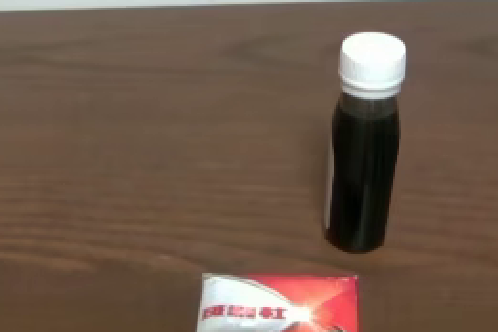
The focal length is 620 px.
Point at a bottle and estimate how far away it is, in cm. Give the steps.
Location: (363, 121)
Opposite edges: (330, 139), (397, 145)
Apparent size = sqrt((397 - 330)^2 + (145 - 139)^2) = 67 px
Physical size ≈ 3.1 cm
Depth = focal length * physical size / apparent size = 620 * 3.1 / 67 = 28.7 cm
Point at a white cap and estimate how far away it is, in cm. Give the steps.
Location: (371, 52)
Opposite edges: (340, 65), (405, 65)
Apparent size = 405 - 340 = 65 px
Physical size ≈ 2.8 cm
Depth = focal length * physical size / apparent size = 620 * 2.8 / 65 = 26.7 cm
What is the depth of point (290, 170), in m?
0.390
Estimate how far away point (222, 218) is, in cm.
35.8
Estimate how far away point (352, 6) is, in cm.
57.7
